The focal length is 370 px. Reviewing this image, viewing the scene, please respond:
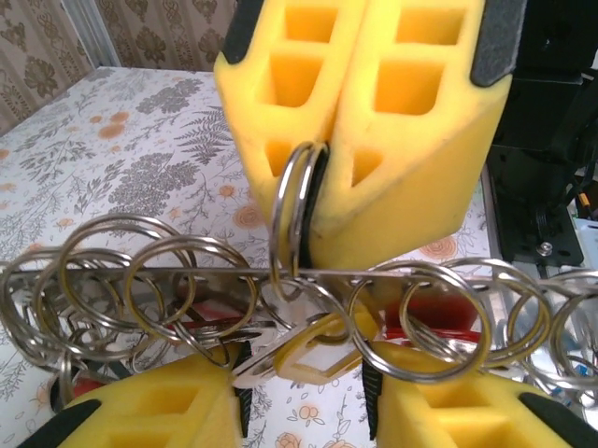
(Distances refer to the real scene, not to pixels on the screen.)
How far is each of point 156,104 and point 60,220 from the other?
27.3 cm

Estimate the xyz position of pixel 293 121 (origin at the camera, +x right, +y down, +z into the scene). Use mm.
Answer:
(-1, -17, 59)

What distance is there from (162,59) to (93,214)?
18.37 inches

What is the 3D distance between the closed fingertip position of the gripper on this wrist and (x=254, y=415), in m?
0.211

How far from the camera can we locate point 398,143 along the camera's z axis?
54 mm

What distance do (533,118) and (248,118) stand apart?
9.1 cm

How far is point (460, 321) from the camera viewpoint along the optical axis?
0.072 m

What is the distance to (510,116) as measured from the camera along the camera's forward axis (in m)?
0.109

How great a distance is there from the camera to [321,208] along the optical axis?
54 mm

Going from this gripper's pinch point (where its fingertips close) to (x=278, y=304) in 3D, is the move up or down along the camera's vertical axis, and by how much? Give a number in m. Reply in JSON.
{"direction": "up", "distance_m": 0.019}

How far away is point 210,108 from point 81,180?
22.2 centimetres

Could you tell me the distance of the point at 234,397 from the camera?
0.076 metres

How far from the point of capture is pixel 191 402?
0.070 meters

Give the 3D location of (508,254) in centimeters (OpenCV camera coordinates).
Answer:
(20.1, 2.9, 35.1)

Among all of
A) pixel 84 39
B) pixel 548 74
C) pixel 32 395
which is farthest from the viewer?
pixel 84 39

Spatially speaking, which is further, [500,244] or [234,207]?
[234,207]

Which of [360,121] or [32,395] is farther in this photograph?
[32,395]

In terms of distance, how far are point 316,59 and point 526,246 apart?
368mm

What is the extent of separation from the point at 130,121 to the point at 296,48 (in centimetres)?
59.4

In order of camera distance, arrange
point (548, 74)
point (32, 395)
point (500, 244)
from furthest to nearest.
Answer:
point (500, 244), point (32, 395), point (548, 74)

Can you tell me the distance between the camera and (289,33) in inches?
2.78

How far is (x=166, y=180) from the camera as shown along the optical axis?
18.39 inches

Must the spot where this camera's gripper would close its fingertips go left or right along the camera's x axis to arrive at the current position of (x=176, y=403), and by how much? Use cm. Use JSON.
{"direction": "left", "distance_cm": 2.7}

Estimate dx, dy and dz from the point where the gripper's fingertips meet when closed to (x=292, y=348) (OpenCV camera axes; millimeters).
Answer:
(-4, -9, -20)

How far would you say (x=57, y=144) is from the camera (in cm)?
54.1

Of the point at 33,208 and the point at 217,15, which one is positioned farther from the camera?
the point at 217,15

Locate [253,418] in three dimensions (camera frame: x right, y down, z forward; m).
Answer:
(-0.036, 0.145, 0.269)
